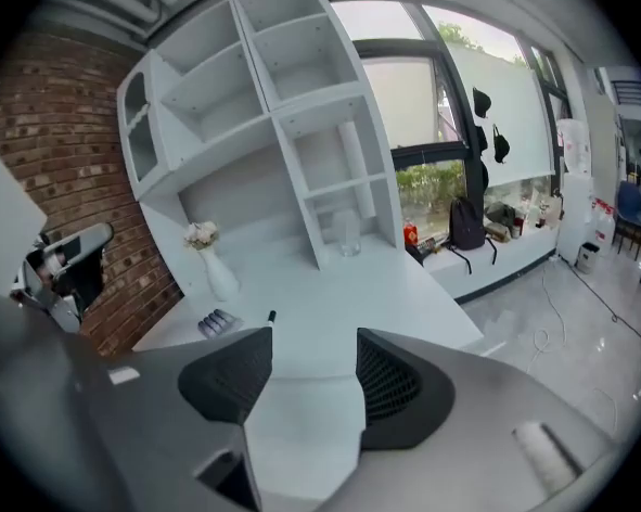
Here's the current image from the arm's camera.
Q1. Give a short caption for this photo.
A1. Gripper facing a white desk with shelves

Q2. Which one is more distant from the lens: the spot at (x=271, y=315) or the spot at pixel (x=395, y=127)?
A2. The spot at pixel (x=395, y=127)

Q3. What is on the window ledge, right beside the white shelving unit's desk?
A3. A dark backpack among other items

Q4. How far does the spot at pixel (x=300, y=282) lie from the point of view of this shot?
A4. 51.9 cm

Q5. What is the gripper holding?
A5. Nothing

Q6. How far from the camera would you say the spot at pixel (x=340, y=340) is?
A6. 29.2 cm

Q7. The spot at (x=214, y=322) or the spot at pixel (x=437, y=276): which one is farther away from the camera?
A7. The spot at pixel (x=437, y=276)

